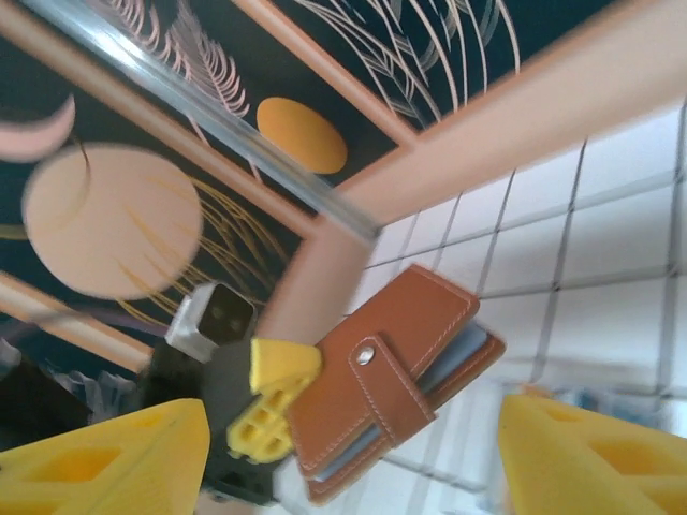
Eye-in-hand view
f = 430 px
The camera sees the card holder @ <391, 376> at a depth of 178 mm.
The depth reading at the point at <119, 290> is 656 mm.
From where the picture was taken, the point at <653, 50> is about 405 mm away.
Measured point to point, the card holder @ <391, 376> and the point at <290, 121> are 619 mm apart.
